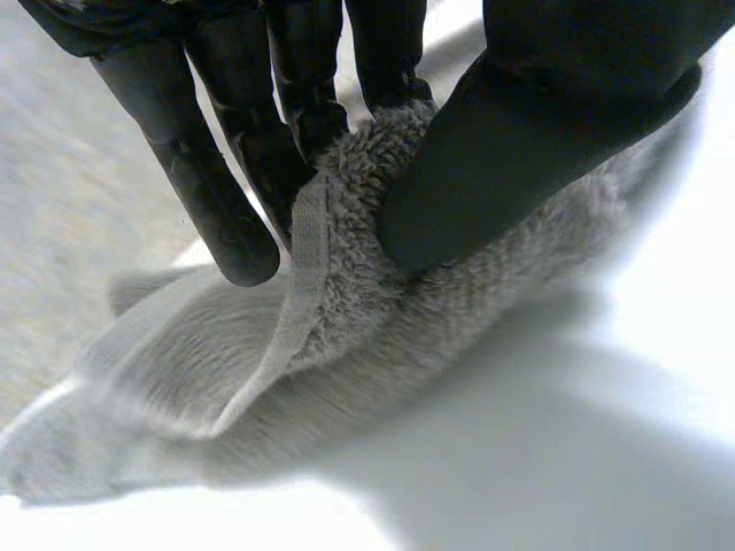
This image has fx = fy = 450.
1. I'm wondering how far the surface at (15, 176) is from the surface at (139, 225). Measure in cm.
About 13.8 cm
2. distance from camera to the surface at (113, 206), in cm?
About 57.0 cm
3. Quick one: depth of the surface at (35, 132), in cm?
About 52.1 cm
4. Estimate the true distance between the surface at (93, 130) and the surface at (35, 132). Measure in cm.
About 6.0 cm
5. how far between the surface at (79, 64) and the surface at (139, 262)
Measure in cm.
About 24.7 cm
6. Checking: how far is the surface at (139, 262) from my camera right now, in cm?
About 59.2 cm
